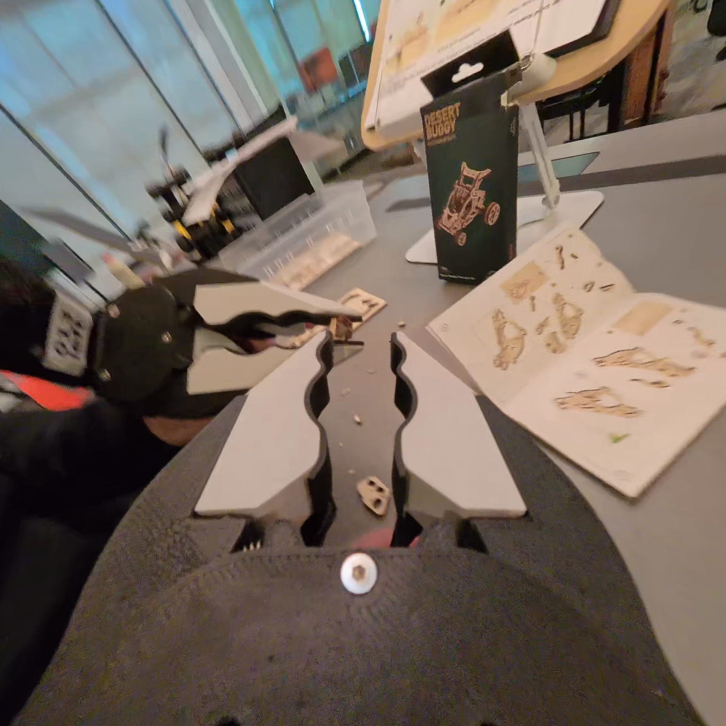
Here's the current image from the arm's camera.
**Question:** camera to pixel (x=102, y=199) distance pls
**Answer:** Close to 12.6 ft.

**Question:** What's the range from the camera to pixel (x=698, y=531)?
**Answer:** Roughly 0.5 ft from the viewpoint.

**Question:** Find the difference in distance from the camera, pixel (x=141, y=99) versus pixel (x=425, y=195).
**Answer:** The gap is 10.3 ft.

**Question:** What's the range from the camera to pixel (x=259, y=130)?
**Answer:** 4.7 ft, roughly.

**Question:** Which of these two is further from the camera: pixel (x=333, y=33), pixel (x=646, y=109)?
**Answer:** Pixel (x=333, y=33) is the farther one.

